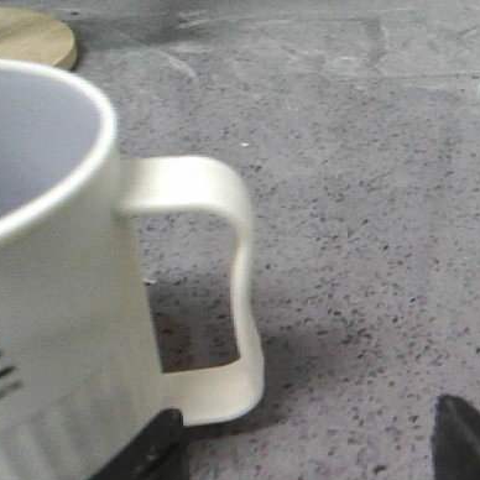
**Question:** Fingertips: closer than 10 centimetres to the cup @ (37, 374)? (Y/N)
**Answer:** Y

